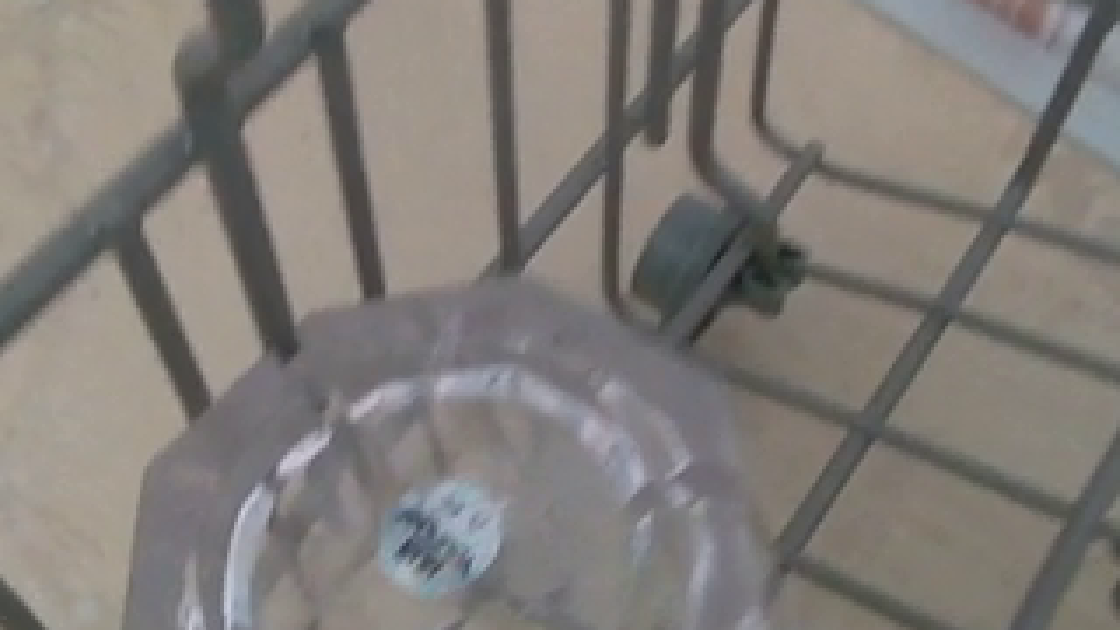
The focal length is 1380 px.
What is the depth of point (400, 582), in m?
0.138
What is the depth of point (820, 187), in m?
0.334
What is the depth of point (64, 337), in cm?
31.5
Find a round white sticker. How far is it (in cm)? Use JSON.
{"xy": [446, 526], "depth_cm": 14.1}
